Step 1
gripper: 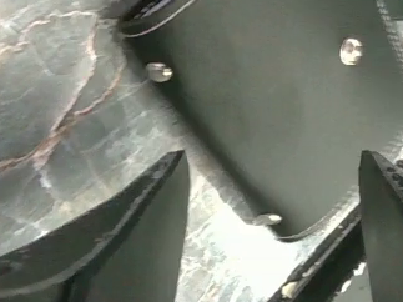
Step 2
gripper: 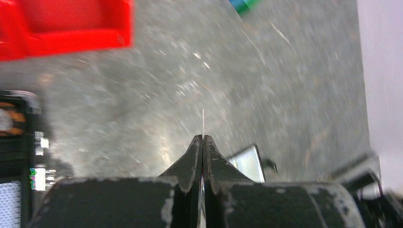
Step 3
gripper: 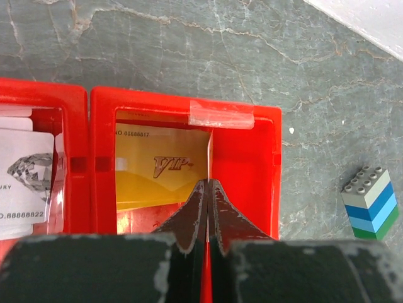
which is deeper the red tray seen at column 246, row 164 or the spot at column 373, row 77 The spot at column 373, row 77 is the more distant one.
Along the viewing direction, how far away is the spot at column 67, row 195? About 12.1 cm.
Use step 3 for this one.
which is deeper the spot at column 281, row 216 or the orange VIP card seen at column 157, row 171 The spot at column 281, row 216, it's more distant.
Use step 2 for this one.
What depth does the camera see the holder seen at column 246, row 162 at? Roughly 42.6 cm.
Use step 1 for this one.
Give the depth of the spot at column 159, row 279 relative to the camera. Roughly 10.8 cm.
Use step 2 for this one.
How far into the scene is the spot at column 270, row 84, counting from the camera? Estimated at 46.8 cm.
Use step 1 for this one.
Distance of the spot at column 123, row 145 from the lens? Estimated at 15.8 cm.
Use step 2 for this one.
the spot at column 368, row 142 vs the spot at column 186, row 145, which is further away The farther one is the spot at column 368, row 142.
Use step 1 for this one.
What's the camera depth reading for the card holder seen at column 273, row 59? Approximately 15.9 cm.
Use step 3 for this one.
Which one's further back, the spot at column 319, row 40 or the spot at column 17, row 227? The spot at column 319, row 40, it's more distant.
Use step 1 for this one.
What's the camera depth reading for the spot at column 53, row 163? It's 14.5 cm away.
